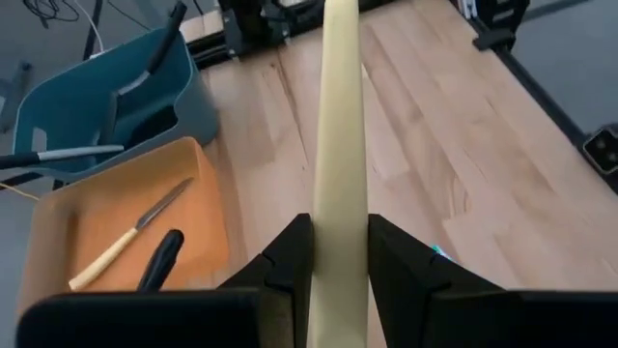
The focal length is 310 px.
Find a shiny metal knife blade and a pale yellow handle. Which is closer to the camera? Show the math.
Shiny metal knife blade: at (175, 192), depth ~ 48.4 cm
Pale yellow handle: at (89, 275), depth ~ 43.5 cm
Comparison: 43.5 < 48.4
Closer to the camera: pale yellow handle
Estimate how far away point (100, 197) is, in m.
0.493
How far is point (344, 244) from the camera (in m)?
0.107
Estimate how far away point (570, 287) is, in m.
0.326
